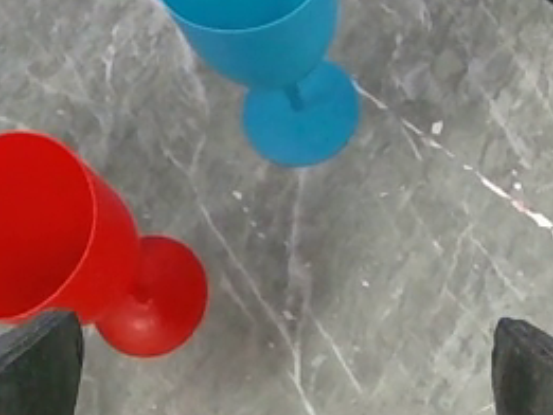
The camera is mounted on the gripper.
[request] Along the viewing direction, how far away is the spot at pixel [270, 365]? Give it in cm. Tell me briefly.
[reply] Roughly 48.0 centimeters.
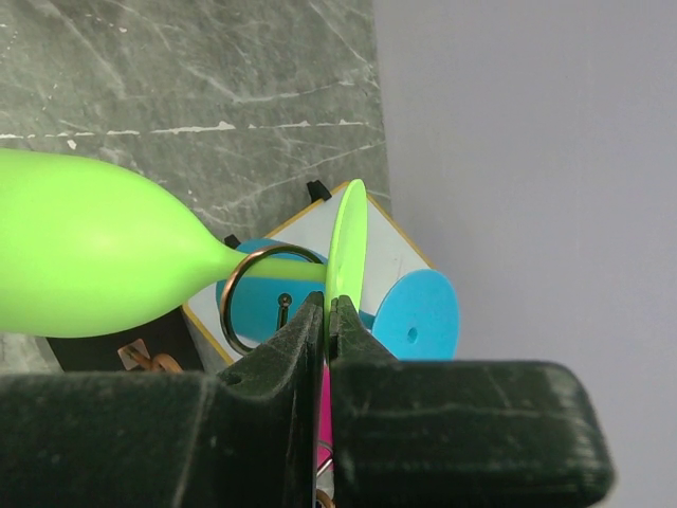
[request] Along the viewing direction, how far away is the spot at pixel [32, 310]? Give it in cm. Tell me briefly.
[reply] Roughly 15.2 centimeters.
